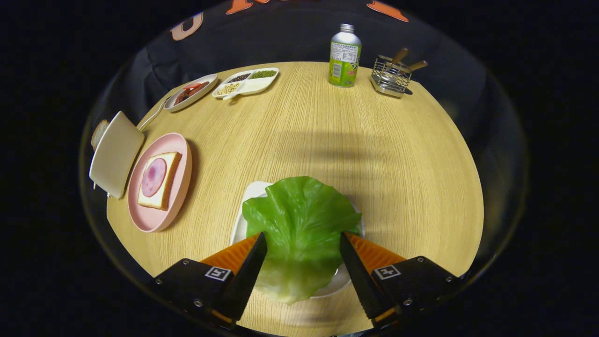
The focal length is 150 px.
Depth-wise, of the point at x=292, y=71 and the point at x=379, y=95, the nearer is the point at x=379, y=95.
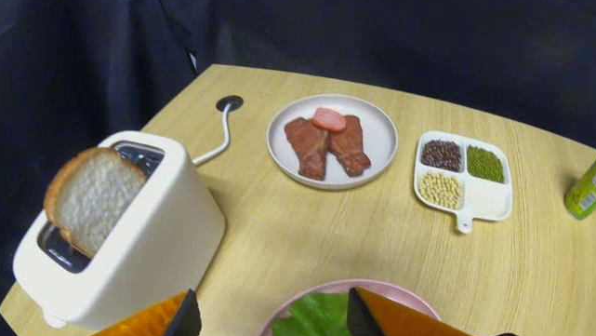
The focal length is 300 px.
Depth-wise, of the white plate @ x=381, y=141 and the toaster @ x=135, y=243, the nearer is the toaster.
